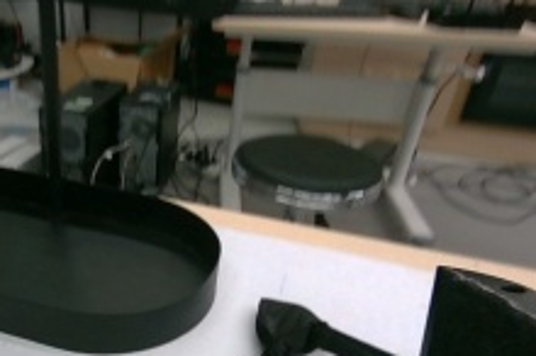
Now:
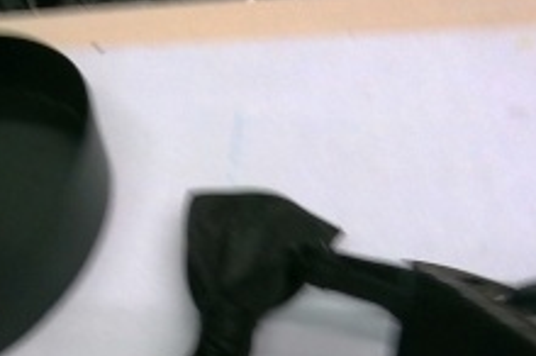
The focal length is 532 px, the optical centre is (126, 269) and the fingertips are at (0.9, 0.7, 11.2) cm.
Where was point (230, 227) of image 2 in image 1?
[285, 310]
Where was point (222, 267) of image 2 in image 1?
[280, 325]
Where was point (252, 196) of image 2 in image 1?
[291, 304]
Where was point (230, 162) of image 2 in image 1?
[278, 293]
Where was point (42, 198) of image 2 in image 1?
[175, 287]
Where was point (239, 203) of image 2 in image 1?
[288, 303]
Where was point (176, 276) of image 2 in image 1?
[249, 331]
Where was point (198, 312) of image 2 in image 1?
[262, 344]
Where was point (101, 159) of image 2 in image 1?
[215, 276]
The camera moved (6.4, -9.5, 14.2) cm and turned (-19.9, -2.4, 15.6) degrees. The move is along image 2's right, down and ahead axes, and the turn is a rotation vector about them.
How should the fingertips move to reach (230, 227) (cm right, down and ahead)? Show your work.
In image 1: (285, 310)
Lens distortion: small
With the camera's turn undone = (285, 310) rotated by (19.9, 2.4, -15.6) degrees = (297, 72)
Shift in y = 72 - 227 = -155 px
Pixels from centre = 72 - 269 = -197 px
Depth = (focal length * move down - pixels from centre * move ahead) / shift = (532 * (-9.5) - (-197) * 14.2) / (-155) = (-5054 - (-2797.4)) / (-155) = -2256.6 / (-155) = 14.6 cm
Right of the camera = (x - centre x) * depth / focal length = (230 - 126) * 14.6 / 532 = 2.9 cm
Down from the camera = (y - centre y) * depth / focal length = (227 - 269) * 14.6 / 532 = -1.2 cm
Offset = (right, down, depth) - fingertips = (2.9, -1.2, 14.6) - (0.9, 0.7, 11.2) = (2.0, -1.9, 3.4) cm
Would the fingertips close on that exact spot? no
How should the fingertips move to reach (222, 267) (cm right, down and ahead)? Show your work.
In image 1: (280, 325)
Lens distortion: small
With the camera's turn undone = (280, 325) rotated by (19.9, 2.4, -15.6) degrees = (295, 89)
Shift in y = 89 - 267 = -178 px
Pixels from centre = 89 - 269 = -180 px
Depth = (focal length * move down - pixels from centre * move ahead) / shift = (532 * (-9.5) - (-180) * 14.2) / (-178) = (-5054 - (-2556)) / (-178) = -2498 / (-178) = 14.0 cm
Right of the camera = (x - centre x) * depth / focal length = (222 - 126) * 14.0 / 532 = 2.5 cm
Down from the camera = (y - centre y) * depth / focal length = (267 - 269) * 14.0 / 532 = -0.1 cm
Offset = (right, down, depth) - fingertips = (2.5, -0.1, 14.0) - (0.9, 0.7, 11.2) = (1.6, -0.8, 2.8) cm
Would the fingertips close on that exact spot? no
